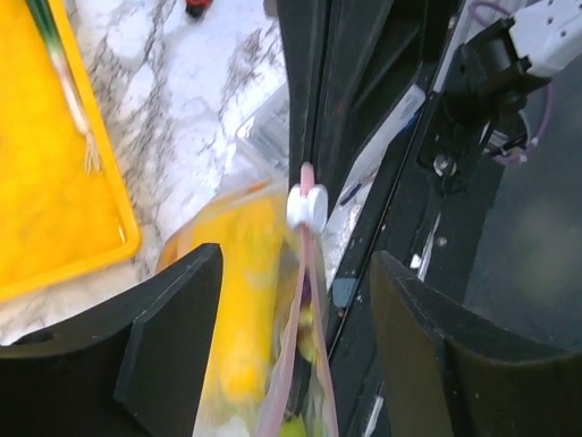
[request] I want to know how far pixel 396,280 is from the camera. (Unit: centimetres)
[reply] 11.1 cm
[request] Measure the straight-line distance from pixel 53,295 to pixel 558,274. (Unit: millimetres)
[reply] 580 mm
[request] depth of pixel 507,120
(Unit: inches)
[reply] 23.1 in
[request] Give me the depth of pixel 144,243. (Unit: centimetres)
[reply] 46.9 cm
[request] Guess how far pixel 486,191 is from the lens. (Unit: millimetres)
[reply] 555 mm
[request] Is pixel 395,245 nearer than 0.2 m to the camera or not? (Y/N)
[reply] N
